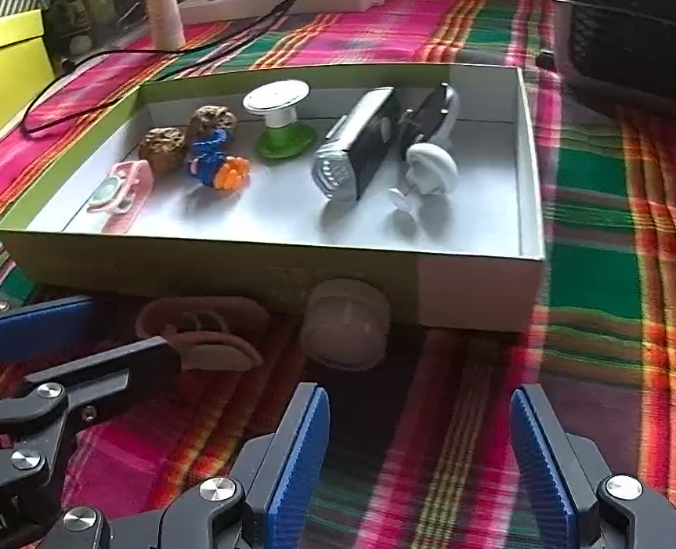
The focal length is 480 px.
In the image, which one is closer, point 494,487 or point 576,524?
point 576,524

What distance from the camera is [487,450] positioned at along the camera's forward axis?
130 millimetres

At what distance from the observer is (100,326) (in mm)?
178

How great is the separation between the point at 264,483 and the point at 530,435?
0.057 metres

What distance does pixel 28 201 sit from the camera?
0.693 ft

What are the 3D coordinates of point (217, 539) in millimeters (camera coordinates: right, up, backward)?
(-22, -44, -71)

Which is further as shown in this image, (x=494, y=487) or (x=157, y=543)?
(x=494, y=487)

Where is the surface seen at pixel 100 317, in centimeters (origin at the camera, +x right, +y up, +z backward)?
(-9.6, -1.7, -17.6)

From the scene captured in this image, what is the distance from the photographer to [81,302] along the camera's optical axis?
0.165 meters

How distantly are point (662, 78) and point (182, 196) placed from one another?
0.281 m

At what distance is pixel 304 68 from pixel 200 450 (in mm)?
204

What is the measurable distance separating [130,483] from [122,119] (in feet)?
0.739

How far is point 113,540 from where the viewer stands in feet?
0.229

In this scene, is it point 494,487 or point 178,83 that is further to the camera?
point 178,83

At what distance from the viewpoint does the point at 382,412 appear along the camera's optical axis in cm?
14.5

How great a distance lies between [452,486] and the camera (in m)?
0.125

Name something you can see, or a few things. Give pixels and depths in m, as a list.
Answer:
- pinkish strap (204, 337): 0.156 m
- shallow open box (466, 290): 0.145 m
- pale round roll (345, 330): 0.141 m
- grey heater (650, 9): 0.199 m

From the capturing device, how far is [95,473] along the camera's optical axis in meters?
0.144
